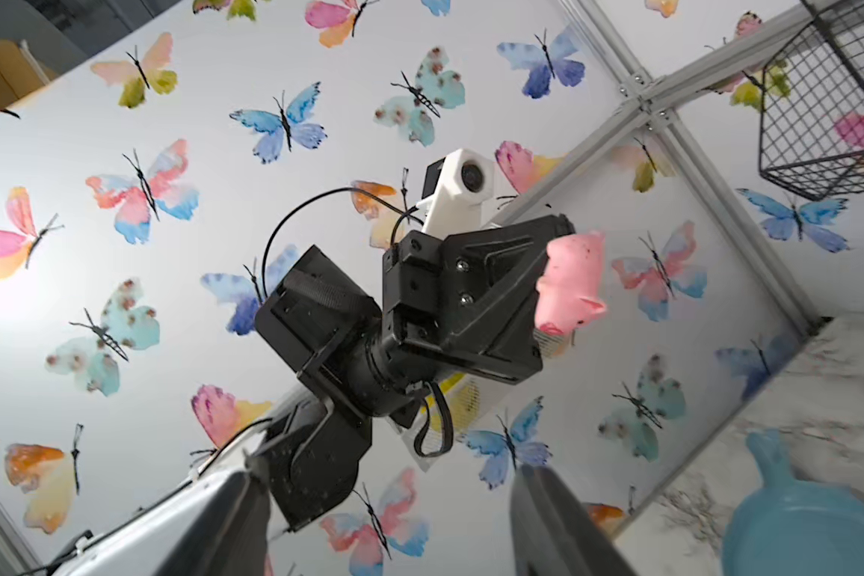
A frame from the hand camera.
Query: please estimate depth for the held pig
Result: 23.1cm.
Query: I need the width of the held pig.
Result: 2.7cm.
